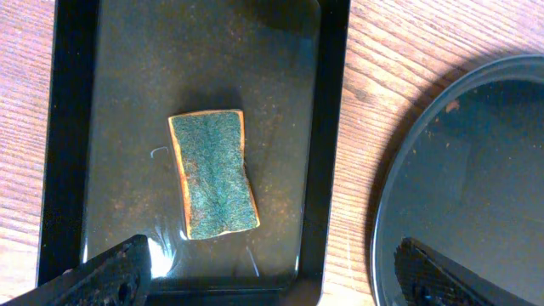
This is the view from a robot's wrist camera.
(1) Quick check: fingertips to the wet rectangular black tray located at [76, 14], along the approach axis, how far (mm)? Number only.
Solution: 133
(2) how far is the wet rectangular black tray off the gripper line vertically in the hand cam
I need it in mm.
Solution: up: 76
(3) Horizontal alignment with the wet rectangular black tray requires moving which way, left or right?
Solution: left
